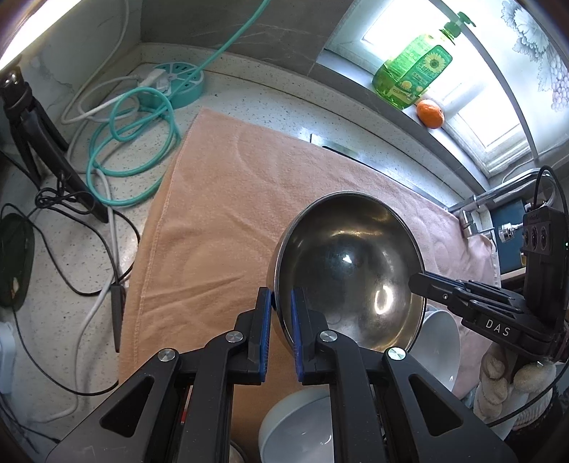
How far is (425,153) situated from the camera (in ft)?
1.475

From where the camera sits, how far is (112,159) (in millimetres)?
219

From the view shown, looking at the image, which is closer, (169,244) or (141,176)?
(169,244)

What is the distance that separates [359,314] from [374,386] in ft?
0.369

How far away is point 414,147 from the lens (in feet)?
1.452

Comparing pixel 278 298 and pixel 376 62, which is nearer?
pixel 278 298

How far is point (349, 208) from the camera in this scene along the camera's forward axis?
0.176 m

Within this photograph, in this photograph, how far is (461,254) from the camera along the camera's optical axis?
0.378 m

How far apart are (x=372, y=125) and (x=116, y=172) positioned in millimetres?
478

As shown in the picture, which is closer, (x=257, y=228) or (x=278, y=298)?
(x=278, y=298)

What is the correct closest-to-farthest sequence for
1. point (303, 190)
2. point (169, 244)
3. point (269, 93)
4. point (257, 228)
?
point (169, 244) < point (257, 228) < point (303, 190) < point (269, 93)

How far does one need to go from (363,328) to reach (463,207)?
453 mm

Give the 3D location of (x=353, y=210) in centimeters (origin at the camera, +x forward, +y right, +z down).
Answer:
(17.9, 5.7, -1.7)

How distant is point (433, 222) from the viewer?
366 mm

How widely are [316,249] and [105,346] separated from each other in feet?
0.794

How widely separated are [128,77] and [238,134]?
221mm

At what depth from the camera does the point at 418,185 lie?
448 millimetres

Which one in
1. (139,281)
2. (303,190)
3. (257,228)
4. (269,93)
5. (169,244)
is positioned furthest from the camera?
(269,93)

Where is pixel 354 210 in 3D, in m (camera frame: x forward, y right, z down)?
(0.178, 0.059, -0.018)

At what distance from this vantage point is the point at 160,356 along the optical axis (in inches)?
2.40

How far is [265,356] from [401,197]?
35.6 centimetres

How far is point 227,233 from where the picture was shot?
212mm

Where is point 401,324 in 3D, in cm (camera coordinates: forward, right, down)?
(16.4, 10.4, 8.2)
